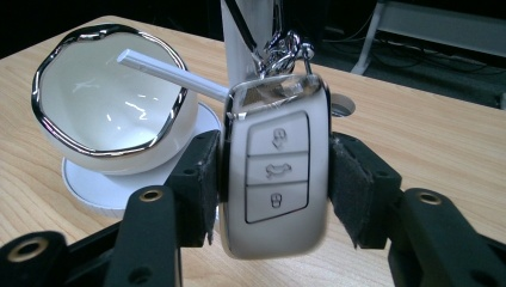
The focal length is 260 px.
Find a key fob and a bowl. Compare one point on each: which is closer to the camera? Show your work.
Key fob: pixel (275, 157), depth ≈ 9.0 cm
Bowl: pixel (116, 116), depth ≈ 26.9 cm
Comparison: 9.0 < 26.9
Closer to the camera: key fob
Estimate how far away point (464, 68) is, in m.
1.619
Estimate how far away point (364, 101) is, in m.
0.346
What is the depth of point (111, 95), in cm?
26.4
